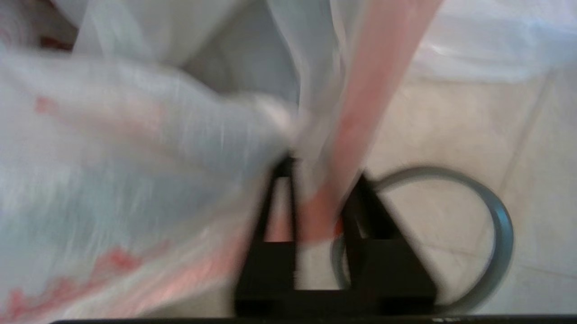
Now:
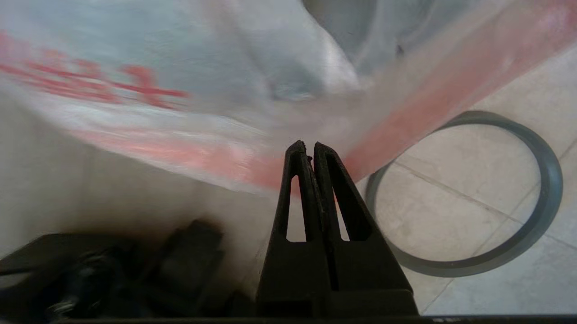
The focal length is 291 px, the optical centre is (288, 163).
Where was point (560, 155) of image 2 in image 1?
[499, 189]
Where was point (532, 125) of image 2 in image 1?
[465, 168]
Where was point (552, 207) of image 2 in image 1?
[509, 237]
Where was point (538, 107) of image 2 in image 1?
[466, 152]
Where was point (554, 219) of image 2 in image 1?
[515, 247]
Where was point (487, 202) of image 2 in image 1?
[450, 245]
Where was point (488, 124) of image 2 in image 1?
[427, 176]
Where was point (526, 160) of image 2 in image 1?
[472, 199]
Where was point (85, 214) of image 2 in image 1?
out of view
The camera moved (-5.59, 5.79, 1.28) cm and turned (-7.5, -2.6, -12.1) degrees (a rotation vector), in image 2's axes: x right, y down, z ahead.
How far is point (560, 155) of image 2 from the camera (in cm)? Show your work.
Match in image 1: (499, 189)
Lens distortion: small
With the camera's turn undone = (499, 189) rotated by (7.5, 2.6, 12.1) degrees = (510, 197)
Parallax in x = 510 - 560 = -50 px
Pixels from centre = 510 - 288 = 222 px
Depth = (focal length * move right - pixels from centre * move ahead) / parallax = (291 * (-5.59) - 222 * 1.28) / (-50) = (-1626.69 - 284.16) / (-50) = -1910.85 / (-50) = 38.2 cm
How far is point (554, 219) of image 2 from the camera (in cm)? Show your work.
Match in image 1: (515, 247)
Lens distortion: small
With the camera's turn undone = (515, 247) rotated by (7.5, 2.6, 12.1) degrees = (508, 256)
Parallax in x = 508 - 554 = -46 px
Pixels from centre = 508 - 288 = 220 px
Depth = (focal length * move right - pixels from centre * move ahead) / parallax = (291 * (-5.59) - 220 * 1.28) / (-46) = (-1626.69 - 281.6) / (-46) = -1908.29 / (-46) = 41.5 cm
